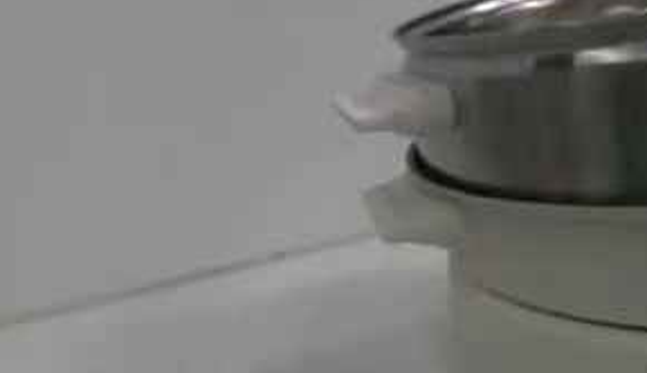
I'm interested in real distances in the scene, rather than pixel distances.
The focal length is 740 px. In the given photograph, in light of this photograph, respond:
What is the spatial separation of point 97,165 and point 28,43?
13.1 centimetres

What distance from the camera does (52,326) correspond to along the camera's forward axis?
681 millimetres

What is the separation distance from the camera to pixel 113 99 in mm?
690

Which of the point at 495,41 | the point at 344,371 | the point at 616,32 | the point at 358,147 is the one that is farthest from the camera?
the point at 358,147

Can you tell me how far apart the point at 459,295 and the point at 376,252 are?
0.984 ft

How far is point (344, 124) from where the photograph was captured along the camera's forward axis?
2.419ft

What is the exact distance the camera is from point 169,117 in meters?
0.704

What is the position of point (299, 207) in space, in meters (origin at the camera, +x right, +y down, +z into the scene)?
(-0.026, 0.022, 0.748)

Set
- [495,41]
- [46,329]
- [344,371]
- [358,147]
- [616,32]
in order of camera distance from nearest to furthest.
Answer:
[616,32] < [495,41] < [344,371] < [46,329] < [358,147]

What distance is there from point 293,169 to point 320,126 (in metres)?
0.048

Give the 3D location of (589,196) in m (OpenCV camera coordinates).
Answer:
(0.102, 0.005, 0.315)

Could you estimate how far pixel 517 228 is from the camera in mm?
343

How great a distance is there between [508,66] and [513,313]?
0.119m

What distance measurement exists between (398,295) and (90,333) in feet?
0.912

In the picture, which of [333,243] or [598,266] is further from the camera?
[333,243]

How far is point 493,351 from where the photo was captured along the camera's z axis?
391 millimetres

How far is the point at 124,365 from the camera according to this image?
57.9 centimetres

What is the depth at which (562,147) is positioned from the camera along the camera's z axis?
12.46 inches

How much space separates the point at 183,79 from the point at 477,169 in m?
0.408

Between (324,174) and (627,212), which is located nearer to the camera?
(627,212)

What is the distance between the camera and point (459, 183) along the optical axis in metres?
0.369

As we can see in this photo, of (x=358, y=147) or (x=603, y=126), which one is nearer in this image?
(x=603, y=126)

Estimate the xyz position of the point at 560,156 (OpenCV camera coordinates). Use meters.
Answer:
(0.092, -0.011, 0.319)
